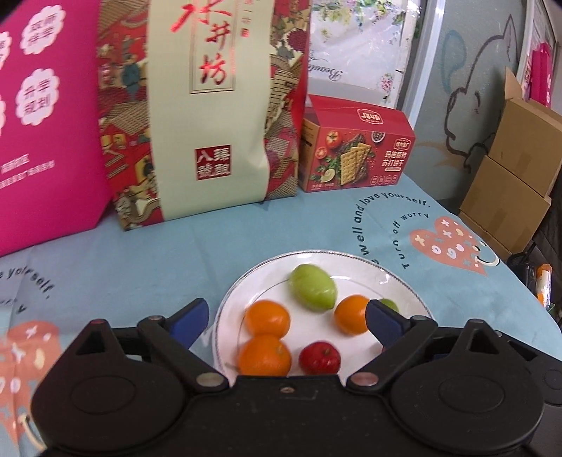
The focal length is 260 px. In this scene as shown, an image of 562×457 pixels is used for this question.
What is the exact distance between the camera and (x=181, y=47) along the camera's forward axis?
7.10 inches

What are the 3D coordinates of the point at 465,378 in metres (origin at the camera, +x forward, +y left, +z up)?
(0.051, -0.048, -0.037)

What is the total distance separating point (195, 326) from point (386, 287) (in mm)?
204

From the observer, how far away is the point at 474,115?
723 millimetres

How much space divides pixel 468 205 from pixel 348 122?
2.871ft

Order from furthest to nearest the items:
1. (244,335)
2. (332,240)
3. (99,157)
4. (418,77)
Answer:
(418,77), (332,240), (99,157), (244,335)

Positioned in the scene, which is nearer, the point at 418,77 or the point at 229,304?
the point at 229,304

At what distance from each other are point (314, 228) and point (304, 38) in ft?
0.825

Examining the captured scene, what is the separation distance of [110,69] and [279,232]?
27.0 cm

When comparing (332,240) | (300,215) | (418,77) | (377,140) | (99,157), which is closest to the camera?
(99,157)

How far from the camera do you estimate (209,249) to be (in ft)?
0.927

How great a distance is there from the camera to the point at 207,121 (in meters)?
0.241

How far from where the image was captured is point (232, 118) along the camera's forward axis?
9.94 inches

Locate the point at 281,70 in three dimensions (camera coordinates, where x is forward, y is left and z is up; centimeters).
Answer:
(25.9, 0.7, 19.9)

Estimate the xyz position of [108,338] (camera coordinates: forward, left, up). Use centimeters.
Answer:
(7.1, 6.2, -3.4)

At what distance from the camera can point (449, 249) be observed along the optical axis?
0.350 meters

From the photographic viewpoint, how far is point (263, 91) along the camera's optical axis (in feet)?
0.840

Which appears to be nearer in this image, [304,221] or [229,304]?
[229,304]

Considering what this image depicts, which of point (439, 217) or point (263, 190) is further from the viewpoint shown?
point (439, 217)

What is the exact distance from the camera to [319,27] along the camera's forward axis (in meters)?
0.365

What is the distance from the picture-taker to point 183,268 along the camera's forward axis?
25.7 centimetres

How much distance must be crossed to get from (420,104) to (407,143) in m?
0.265

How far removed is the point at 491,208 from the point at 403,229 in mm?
795
